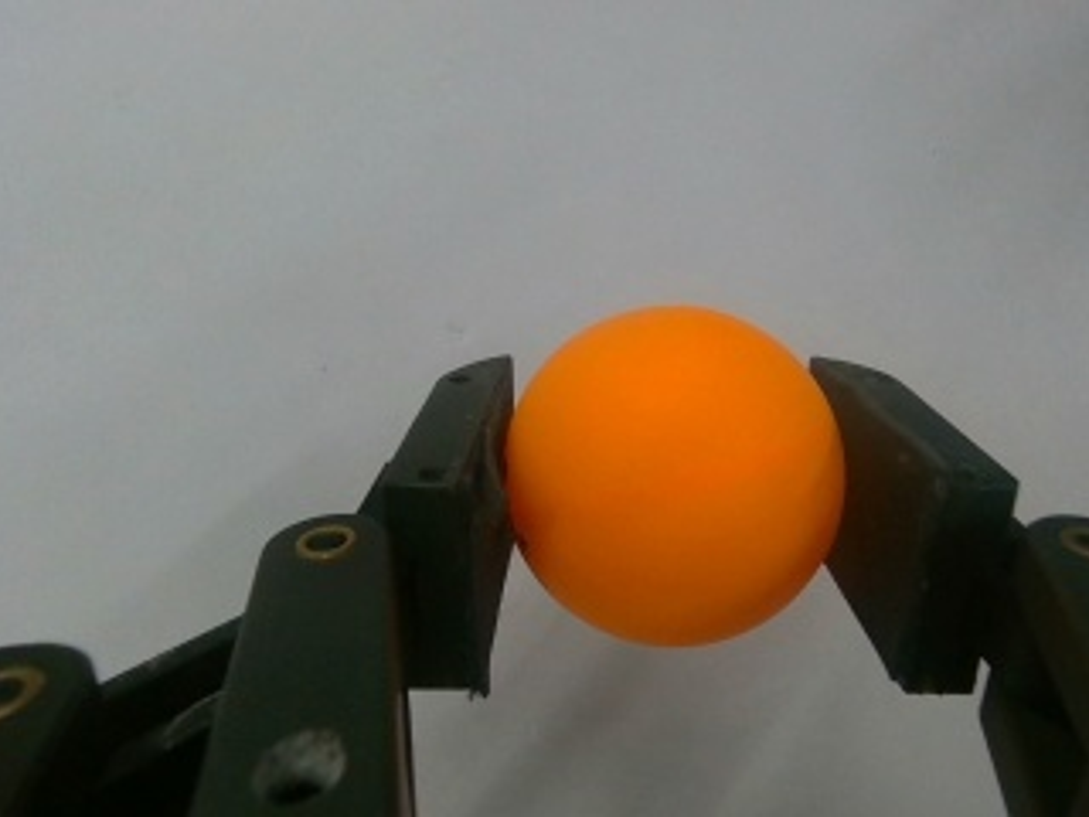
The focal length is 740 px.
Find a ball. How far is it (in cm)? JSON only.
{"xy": [672, 444], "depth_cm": 8.2}
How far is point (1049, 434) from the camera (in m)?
0.164
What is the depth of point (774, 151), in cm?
20.0
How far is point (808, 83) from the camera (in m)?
0.213
